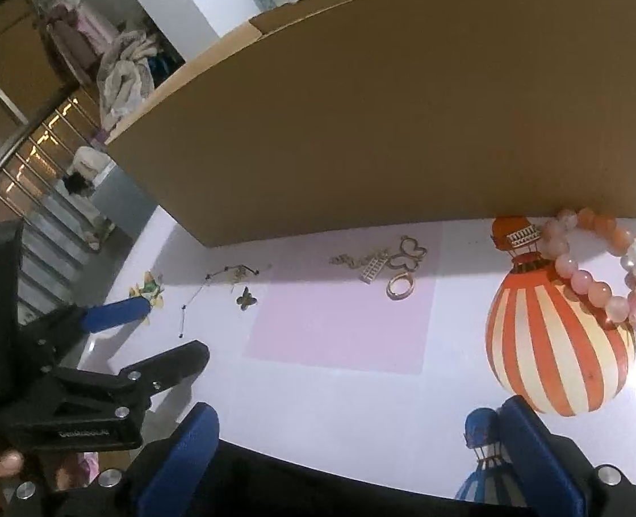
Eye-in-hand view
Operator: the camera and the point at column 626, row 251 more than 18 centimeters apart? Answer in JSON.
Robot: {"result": false}
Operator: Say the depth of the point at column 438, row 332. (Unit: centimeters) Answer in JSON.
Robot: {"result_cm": 13.2}
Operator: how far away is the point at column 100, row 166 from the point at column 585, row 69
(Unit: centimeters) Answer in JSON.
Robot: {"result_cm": 186.5}
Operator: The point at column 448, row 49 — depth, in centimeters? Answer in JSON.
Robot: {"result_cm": 9.2}
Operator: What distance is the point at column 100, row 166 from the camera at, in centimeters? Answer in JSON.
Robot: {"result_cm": 146.5}
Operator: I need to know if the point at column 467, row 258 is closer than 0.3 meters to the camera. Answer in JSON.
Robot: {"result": true}
